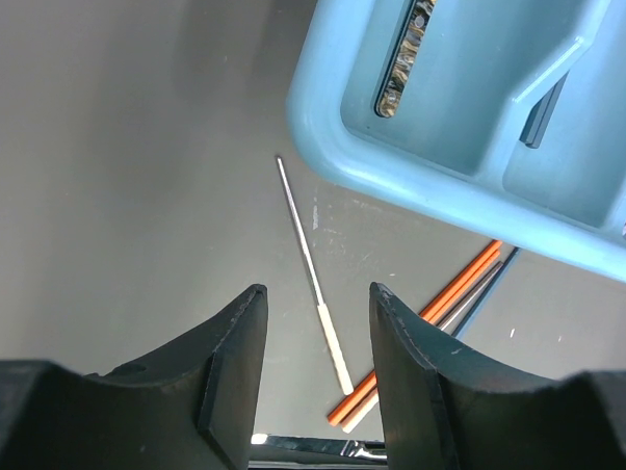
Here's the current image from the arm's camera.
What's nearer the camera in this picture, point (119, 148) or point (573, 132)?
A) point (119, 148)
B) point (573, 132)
A
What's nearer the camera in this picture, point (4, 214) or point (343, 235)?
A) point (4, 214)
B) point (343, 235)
A
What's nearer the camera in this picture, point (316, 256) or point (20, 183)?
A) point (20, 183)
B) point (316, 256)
A
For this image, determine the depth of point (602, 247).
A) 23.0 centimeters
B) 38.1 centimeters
A
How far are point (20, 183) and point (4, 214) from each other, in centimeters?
1.9 centimeters
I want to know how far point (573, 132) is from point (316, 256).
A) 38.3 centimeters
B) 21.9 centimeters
B
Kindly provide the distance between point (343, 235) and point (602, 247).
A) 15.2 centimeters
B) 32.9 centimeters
A
